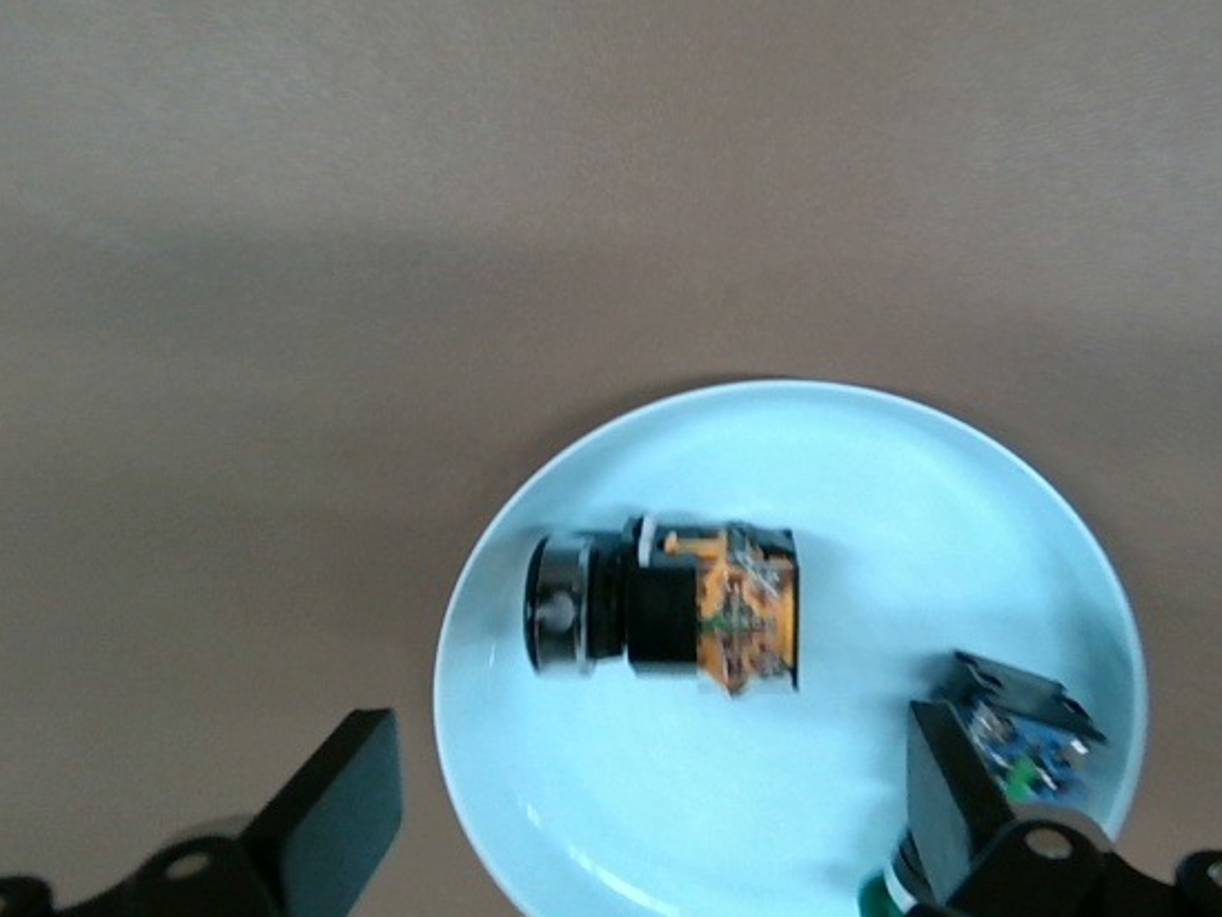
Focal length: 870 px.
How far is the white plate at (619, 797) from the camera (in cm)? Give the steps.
Actual size: about 17.9 cm
Edge pixels: (439, 651), (1138, 651)
Size in pixels = 1138 - 439 = 699 px
Distance from the camera = focal length * actual size / size in pixels = 870 * 17.9 / 699 = 22.3 cm
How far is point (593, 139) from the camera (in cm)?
21.7
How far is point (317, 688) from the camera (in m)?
0.250
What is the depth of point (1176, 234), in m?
0.214
